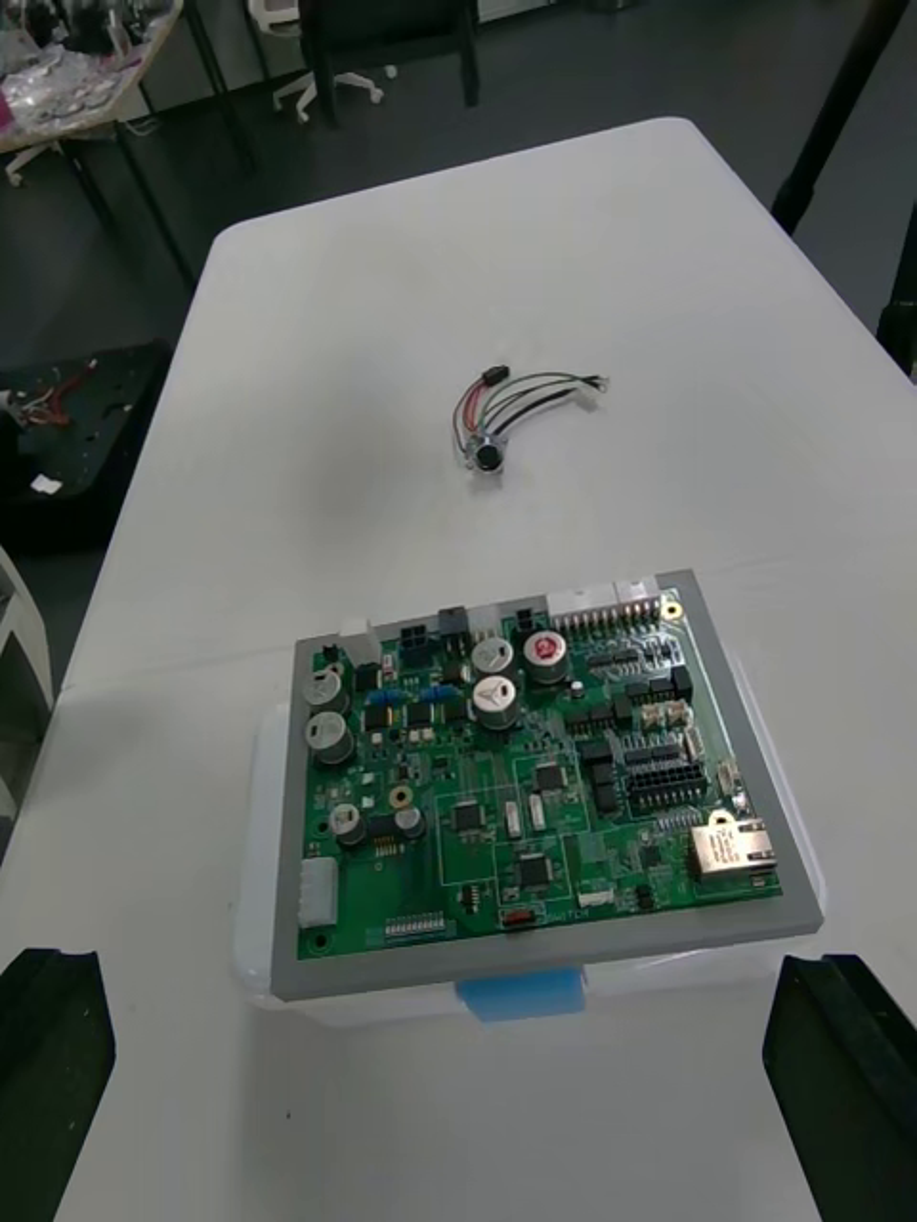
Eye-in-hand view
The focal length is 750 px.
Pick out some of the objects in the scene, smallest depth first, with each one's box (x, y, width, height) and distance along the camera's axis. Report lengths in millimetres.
1. green circuit board: [298, 590, 481, 369]; 297 mm
2. clear plastic container: [233, 655, 594, 372]; 308 mm
3. black chair: [300, 0, 180, 124]; 521 mm
4. small motor with wires: [453, 365, 155, 109]; 713 mm
5. small motor with wires: [0, 359, 97, 71]; 2050 mm
6. clear plastic bag: [4, 46, 114, 88]; 2165 mm
7. white swivel chair: [246, 0, 151, 122]; 3346 mm

